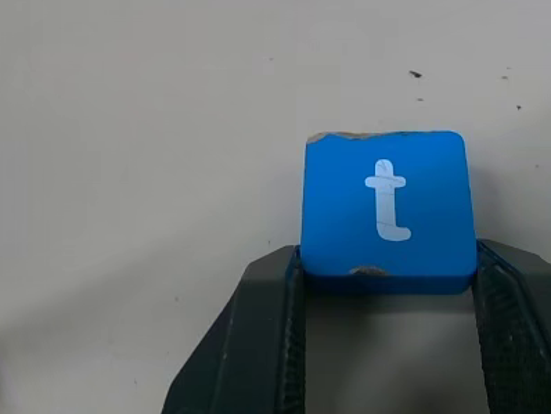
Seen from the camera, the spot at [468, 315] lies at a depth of 0.09 m.
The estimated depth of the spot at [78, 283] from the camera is 0.11 m.
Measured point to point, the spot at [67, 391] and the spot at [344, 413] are 0.05 m apart.
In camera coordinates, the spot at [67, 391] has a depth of 0.10 m.
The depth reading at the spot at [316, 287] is 0.09 m.
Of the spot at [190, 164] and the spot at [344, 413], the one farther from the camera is the spot at [190, 164].
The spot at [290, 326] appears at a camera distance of 0.07 m.
